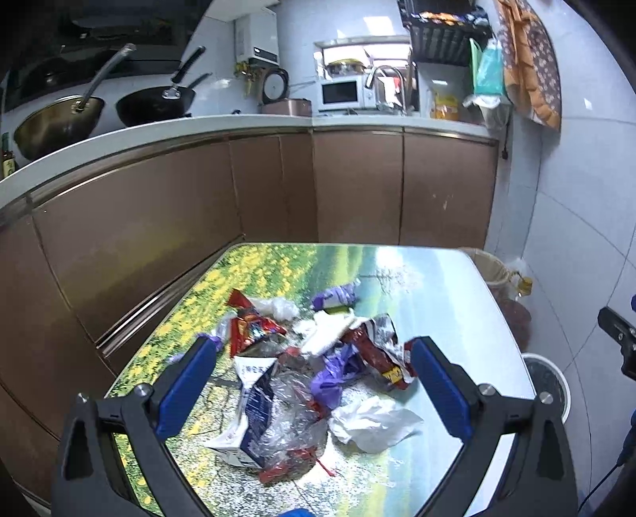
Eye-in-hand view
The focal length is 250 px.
1. How far from the camera would you say the landscape-print table at (398, 278) is? Answer in a sentence.
The depth is 43.9 cm.
2. Camera distance of the blue-white carton at (251, 418)? Tell me briefly.
Around 19.0 cm.
3. How far is the spot at (236, 386) from where the picture was taken? Tell me briefly.
Close to 26.6 cm.
4. Quick one: depth of the crumpled white tissue at (374, 424)? Answer in a sentence.
That's 17.7 cm.
5. Measure the straight-line distance from the landscape-print table at (398, 278) to the blue-white carton at (251, 418). Tell me briefly.
About 34.9 cm apart.
